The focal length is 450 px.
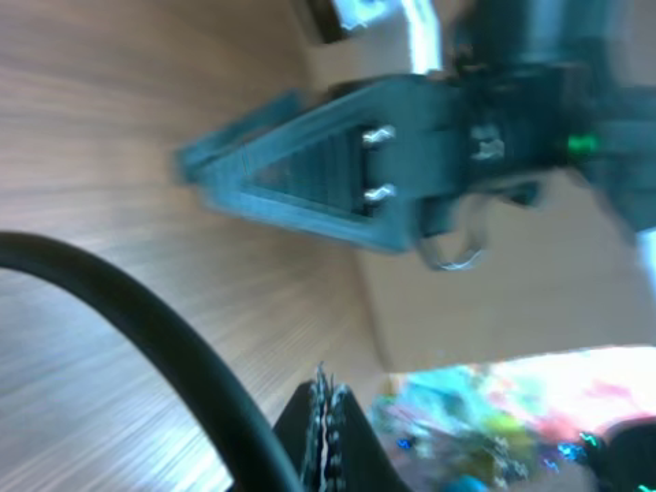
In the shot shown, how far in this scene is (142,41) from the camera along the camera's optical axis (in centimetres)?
47.1

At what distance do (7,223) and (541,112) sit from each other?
35.0 centimetres

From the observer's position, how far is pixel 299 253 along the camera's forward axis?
0.697m

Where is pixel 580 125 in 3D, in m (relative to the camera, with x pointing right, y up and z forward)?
(0.128, 0.061, 0.223)

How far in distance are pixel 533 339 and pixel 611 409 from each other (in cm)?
165.7

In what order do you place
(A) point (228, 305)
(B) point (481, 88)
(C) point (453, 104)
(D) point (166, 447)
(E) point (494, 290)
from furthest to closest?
(E) point (494, 290) → (A) point (228, 305) → (D) point (166, 447) → (B) point (481, 88) → (C) point (453, 104)

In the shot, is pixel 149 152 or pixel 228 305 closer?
pixel 149 152

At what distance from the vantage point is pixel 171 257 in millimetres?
449

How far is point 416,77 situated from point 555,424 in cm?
248.5

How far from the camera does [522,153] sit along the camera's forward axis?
0.224 meters

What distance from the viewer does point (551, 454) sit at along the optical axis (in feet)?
7.252

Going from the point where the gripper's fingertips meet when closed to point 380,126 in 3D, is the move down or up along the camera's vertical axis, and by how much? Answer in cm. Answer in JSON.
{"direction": "up", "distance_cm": 7.7}

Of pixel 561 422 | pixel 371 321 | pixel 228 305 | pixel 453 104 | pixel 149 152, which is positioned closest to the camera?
pixel 453 104

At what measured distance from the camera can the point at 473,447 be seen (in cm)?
236.8

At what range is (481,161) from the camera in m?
0.215

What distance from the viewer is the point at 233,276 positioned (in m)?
0.533

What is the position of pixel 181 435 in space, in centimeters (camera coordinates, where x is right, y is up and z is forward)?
(-13.9, -17.9, 41.6)

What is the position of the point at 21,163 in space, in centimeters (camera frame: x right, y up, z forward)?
(-22.9, 6.2, 32.9)

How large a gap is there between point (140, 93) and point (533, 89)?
1.263ft

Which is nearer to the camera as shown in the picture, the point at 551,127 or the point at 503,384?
the point at 551,127

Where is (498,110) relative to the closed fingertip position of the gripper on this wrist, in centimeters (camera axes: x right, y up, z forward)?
(8.4, 10.1, 12.2)

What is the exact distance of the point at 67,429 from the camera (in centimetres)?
32.1

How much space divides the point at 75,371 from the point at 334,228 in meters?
0.277

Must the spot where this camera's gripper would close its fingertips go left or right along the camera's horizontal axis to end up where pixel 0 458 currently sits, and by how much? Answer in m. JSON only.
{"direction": "left", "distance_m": 0.208}

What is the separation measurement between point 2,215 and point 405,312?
2.455 ft

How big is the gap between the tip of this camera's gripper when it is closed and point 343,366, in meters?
0.693

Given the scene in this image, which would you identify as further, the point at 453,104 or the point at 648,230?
the point at 648,230
